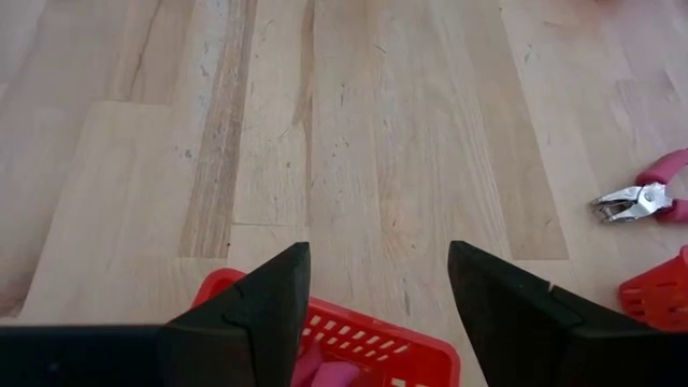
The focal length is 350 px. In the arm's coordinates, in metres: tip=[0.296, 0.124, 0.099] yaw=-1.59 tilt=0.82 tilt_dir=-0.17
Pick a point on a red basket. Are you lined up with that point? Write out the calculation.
Red basket: at (402, 358)
Where the gripper would land if lowered vertically: (334, 303)
Gap right in the image: about 0.029 m
Gap up in the image: about -0.028 m
Image right, in the arm's axes = (cos(yaw), sin(yaw)) = (cos(-1.59), sin(-1.59)) = (-0.019, -1.000)
Image up, in the arm's axes = (-sin(yaw), cos(yaw)) = (1.000, -0.019)
Move = gap right * image right + gap up * image up = 0.029 * (-0.019, -1.000) + (-0.028) * (1.000, -0.019) = (-0.029, -0.028) m
New position = tip + move = (0.296, 0.124) + (-0.029, -0.028) = (0.267, 0.096) m
Length of the move = sqrt((-0.029)^2 + (-0.028)^2) = 0.040 m
Lined up (within 0.02 m)? 0.040 >= 0.02, so no
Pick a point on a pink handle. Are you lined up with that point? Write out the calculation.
Pink handle: at (668, 166)
Where the gripper would land if lowered vertically: (334, 303)
Gap right in the image: about 0.271 m
Gap up in the image: about 0.114 m
Image right, in the arm's axes = (cos(yaw), sin(yaw)) = (cos(-1.59), sin(-1.59)) = (-0.019, -1.000)
Image up, in the arm's axes = (-sin(yaw), cos(yaw)) = (1.000, -0.019)
Move = gap right * image right + gap up * image up = 0.271 * (-0.019, -1.000) + 0.114 * (1.000, -0.019) = (0.109, -0.273) m
New position = tip + move = (0.296, 0.124) + (0.109, -0.273) = (0.405, -0.149) m
Length of the move = sqrt(0.109^2 + (-0.273)^2) = 0.294 m
Lined up (within 0.02 m)? 0.294 >= 0.02, so no
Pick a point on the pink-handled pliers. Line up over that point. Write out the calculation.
Pink-handled pliers: at (641, 200)
Where the gripper would land if lowered vertically: (334, 303)
Gap right in the image: about 0.233 m
Gap up in the image: about 0.080 m
Image right, in the arm's axes = (cos(yaw), sin(yaw)) = (cos(-1.59), sin(-1.59)) = (-0.019, -1.000)
Image up, in the arm's axes = (-sin(yaw), cos(yaw)) = (1.000, -0.019)
Move = gap right * image right + gap up * image up = 0.233 * (-0.019, -1.000) + 0.080 * (1.000, -0.019) = (0.076, -0.235) m
New position = tip + move = (0.296, 0.124) + (0.076, -0.235) = (0.372, -0.111) m
Length of the move = sqrt(0.076^2 + (-0.235)^2) = 0.247 m
Lined up already (within 0.02 m)? 0.247 >= 0.02, so no
